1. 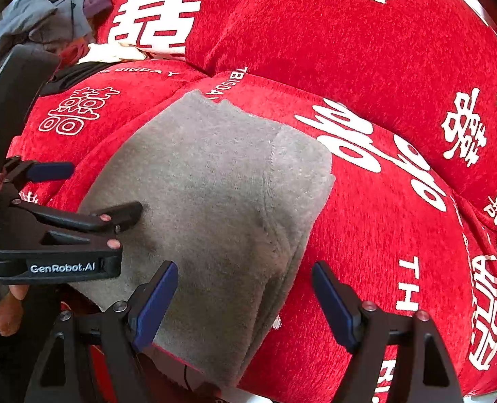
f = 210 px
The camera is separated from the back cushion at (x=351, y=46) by 31.9 cm.
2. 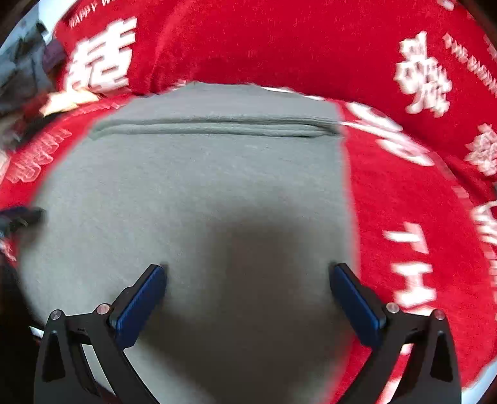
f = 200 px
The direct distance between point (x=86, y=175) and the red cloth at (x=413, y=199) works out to 35.3 cm.
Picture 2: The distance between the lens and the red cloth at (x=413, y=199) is 15.5 cm.
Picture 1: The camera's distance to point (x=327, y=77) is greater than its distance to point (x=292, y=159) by 18.4 cm.
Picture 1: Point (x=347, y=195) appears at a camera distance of 26.9 cm.
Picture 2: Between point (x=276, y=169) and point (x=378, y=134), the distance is 21.1 cm.
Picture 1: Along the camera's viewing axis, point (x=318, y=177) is 20.2 cm out.
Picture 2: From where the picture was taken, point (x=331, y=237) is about 12.6 cm away.
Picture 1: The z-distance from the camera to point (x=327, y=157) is 23.5 cm.
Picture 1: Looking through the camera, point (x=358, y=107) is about 42.3 cm away.
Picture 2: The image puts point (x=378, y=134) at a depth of 24.9 cm.
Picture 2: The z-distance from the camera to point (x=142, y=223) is 12.9 cm.
